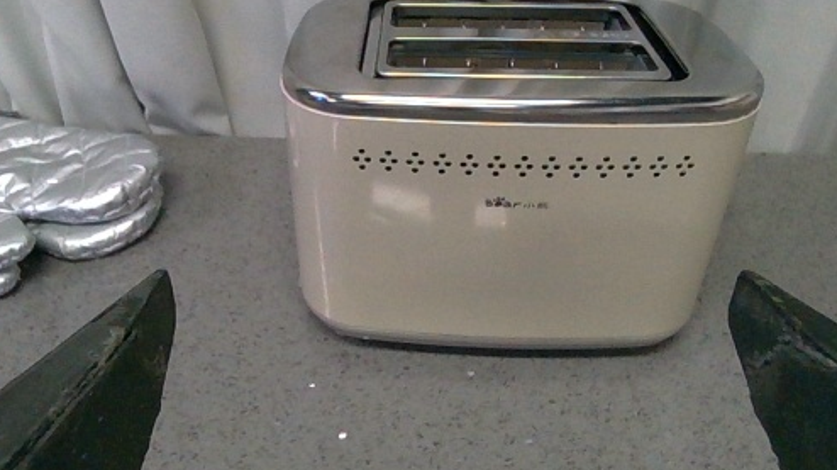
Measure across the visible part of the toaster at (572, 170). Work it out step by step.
Real size ~ 23.2 cm
Endpoints: (291, 167), (736, 173)
Apparent size = sqrt((736 - 291)**2 + (173 - 167)**2) = 445 px
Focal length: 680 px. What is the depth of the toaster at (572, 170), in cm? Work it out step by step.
Distance = focal length * real size / apparent size = 680 * 23.2 / 445 = 35.5 cm
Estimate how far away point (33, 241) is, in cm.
46.4
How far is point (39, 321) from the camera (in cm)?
44.3
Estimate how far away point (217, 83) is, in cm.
62.9
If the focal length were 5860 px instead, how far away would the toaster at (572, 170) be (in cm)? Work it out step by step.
Distance = focal length * real size / apparent size = 5860 * 23.2 / 445 = 305.5 cm
